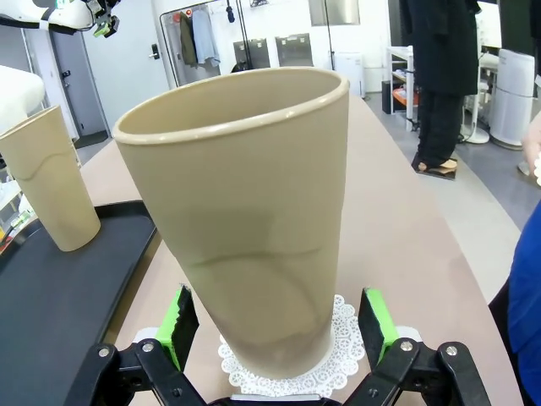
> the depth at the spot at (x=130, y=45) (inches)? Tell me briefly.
128.3 in, roughly.
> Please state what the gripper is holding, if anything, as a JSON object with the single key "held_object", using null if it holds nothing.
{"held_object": null}
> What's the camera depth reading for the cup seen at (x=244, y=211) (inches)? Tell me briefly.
Somewhere near 3.3 in.
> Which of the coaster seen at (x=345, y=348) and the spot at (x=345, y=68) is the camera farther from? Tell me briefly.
Farther: the spot at (x=345, y=68)
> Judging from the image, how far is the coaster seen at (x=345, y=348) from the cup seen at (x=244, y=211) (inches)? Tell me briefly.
About 5.5 in apart.
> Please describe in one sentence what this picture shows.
A tall tan cup stands on a white lacy doily on a table between the open jaws of a gripper, with a second similar cup on a dark tray to the left and a room with a person standing in the background.
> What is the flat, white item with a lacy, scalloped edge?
It is a doily.
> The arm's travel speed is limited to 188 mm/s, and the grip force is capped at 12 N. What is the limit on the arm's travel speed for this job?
188 mm/s
